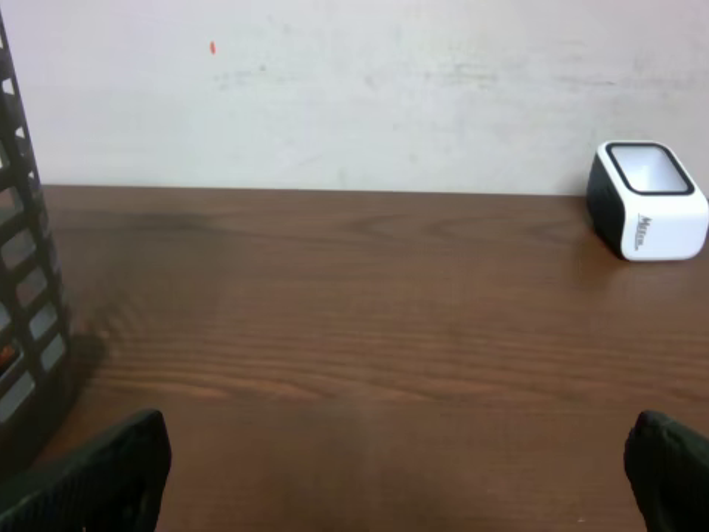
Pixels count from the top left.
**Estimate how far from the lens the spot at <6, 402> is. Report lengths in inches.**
10.0in

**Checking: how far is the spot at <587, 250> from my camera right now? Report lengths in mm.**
478mm

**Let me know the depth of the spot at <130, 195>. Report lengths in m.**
0.623m

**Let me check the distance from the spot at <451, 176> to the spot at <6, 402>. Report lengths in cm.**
48.6cm

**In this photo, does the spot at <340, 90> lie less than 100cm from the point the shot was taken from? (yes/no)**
yes

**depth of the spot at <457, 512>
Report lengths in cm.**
25.2cm

